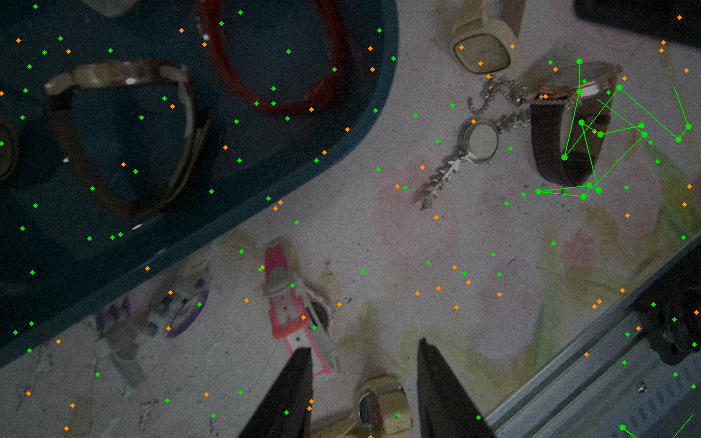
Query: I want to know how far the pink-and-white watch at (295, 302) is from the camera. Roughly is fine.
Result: 15 centimeters
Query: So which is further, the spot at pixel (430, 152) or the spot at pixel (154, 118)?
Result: the spot at pixel (430, 152)
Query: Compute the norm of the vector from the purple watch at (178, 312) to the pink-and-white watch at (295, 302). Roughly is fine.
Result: 6 centimeters
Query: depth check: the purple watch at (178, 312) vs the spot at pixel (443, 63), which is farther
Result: the spot at pixel (443, 63)
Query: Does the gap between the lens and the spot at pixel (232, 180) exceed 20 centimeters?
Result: no
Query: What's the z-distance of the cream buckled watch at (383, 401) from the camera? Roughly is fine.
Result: 16 centimeters
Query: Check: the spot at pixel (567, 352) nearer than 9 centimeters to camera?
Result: no
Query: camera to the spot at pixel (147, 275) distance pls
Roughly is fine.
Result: 10 centimeters
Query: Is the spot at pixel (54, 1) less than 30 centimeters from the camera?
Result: yes
